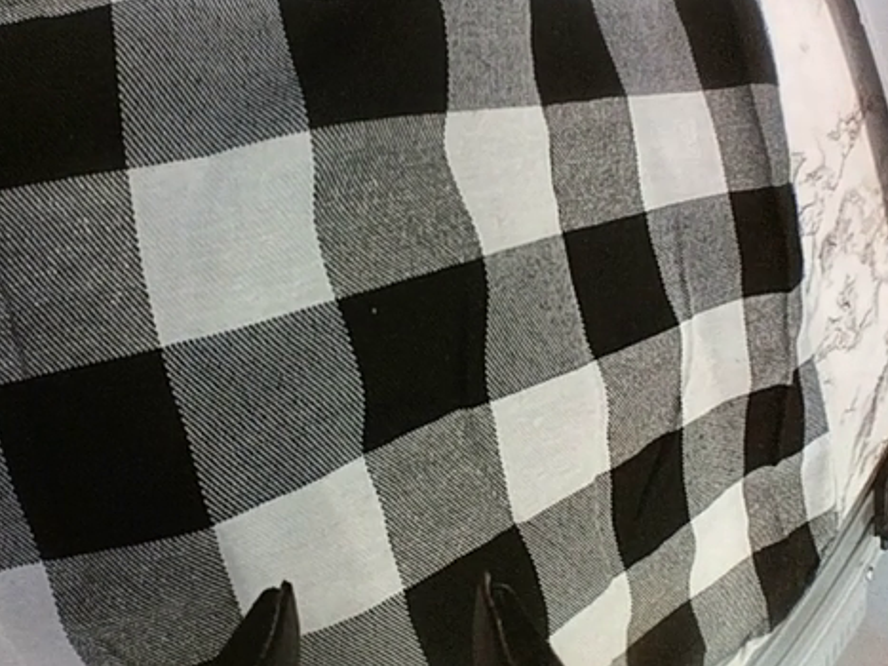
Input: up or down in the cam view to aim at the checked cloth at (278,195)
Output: up
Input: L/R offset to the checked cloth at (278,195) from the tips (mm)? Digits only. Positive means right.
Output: -24
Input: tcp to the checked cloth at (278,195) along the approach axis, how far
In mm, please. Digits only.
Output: 72
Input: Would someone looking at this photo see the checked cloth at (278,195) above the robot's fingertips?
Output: yes
